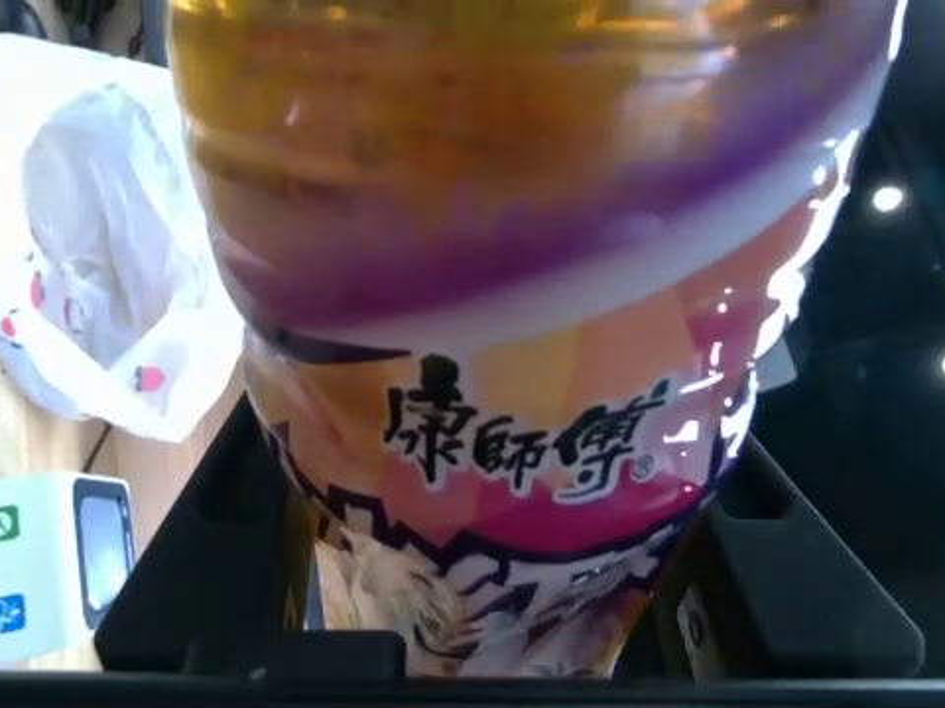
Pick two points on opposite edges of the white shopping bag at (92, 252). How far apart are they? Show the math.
Physical span ≈ 29.7 cm
Edges: (30, 40), (145, 434)
Apparent span = √((145 − 30)² + (434 − 40)²) = 410 px
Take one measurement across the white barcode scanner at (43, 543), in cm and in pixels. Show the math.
Physical span ≈ 9.2 cm
Edges: (40, 475), (48, 651)
Apparent span = √((48 − 40)² + (651 − 475)²) = 176 px
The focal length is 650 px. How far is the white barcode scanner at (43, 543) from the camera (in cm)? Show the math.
Distance from the camera = focal length × physical span / apparent span = 650 × 9.2 / 176 = 34.0 cm
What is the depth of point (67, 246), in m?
0.645
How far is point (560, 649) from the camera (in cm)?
8.7
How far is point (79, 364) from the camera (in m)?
0.463
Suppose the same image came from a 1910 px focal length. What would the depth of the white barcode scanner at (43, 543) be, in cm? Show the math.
Distance from the camera = focal length × physical span / apparent span = 1910 × 9.2 / 176 = 99.8 cm
